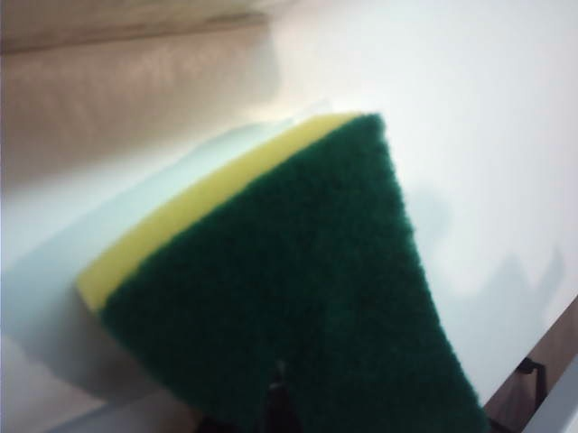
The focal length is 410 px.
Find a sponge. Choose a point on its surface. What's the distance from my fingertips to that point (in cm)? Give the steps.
Where the fingertips would meet: pixel (256, 381), depth: about 9.5 cm
Sponge: pixel (284, 259), depth: about 8.4 cm
Forward = object depth - fingertip depth = 8.4 - 9.5 = -1.1 cm
Right of the fingertips: about 0.7 cm
Down from the fingertips: about -2.9 cm
Straight-line distance = sqrt(forward^2 + right^2 + down^2) = sqrt((-1.1)^2 + 0.7^2 + (-2.9)^2) = 3.2 cm
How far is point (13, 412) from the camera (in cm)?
8.2
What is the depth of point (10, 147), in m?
0.078
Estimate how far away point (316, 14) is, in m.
0.115
